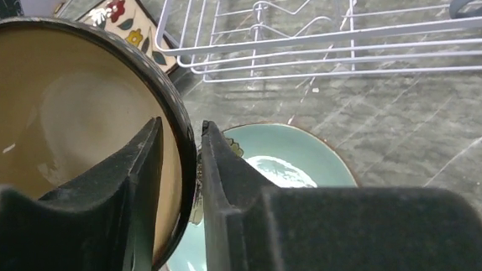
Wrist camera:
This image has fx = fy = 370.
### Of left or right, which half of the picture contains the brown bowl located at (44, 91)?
left

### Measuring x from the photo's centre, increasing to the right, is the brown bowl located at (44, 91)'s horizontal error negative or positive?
negative

